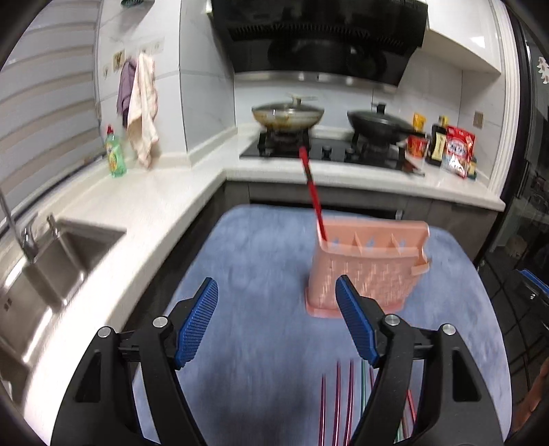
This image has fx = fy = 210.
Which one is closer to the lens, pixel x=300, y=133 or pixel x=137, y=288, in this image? pixel x=137, y=288
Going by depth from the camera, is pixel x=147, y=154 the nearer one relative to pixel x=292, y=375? no
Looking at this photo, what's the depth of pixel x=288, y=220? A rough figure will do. about 54cm
